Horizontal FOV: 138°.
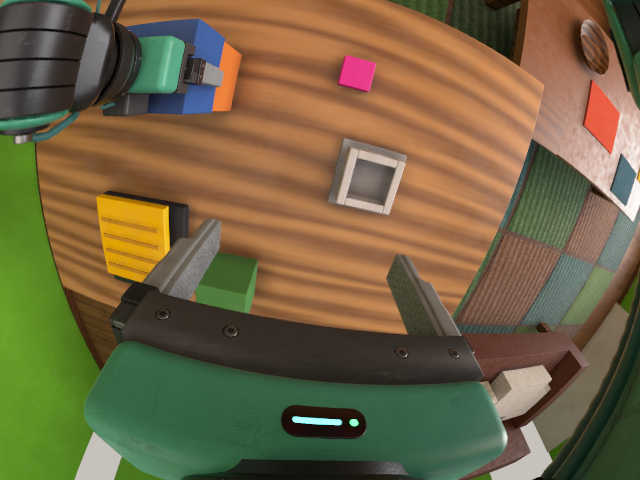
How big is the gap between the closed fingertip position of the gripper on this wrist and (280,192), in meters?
0.296

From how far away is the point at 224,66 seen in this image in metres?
0.285

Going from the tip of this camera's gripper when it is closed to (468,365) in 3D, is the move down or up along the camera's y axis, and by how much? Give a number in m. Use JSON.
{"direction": "down", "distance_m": 0.034}

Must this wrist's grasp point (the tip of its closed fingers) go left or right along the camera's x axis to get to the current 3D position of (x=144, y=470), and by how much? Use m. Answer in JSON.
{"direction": "left", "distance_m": 0.045}

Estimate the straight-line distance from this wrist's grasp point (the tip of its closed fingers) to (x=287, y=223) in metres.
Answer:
0.309

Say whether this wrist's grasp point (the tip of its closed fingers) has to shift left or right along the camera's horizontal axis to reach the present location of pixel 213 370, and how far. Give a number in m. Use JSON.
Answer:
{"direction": "left", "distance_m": 0.017}

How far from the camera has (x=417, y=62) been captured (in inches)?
13.54

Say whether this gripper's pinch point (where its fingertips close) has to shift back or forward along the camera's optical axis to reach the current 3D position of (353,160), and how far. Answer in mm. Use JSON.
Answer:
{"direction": "forward", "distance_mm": 219}

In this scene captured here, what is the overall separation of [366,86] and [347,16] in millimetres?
127

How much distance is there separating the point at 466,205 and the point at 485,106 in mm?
194

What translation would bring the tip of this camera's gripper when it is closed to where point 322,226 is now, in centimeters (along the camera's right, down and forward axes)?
(1.2, -3.1, 30.8)

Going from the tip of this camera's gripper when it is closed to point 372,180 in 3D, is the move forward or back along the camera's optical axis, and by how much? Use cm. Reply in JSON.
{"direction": "forward", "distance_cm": 26.1}

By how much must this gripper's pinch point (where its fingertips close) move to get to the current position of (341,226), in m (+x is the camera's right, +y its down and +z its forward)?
(0.046, -0.031, 0.309)

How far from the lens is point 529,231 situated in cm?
138.7

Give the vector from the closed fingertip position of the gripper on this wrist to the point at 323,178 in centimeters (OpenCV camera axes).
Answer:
(1.3, -10.9, 26.8)

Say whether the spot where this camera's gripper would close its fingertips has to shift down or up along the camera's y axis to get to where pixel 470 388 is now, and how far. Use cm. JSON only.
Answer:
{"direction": "down", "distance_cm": 3.7}

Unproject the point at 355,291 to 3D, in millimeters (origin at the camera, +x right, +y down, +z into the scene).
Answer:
(73, 106, 540)

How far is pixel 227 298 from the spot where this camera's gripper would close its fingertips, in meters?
0.291

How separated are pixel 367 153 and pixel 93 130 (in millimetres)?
528

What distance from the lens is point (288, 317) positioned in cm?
56.9
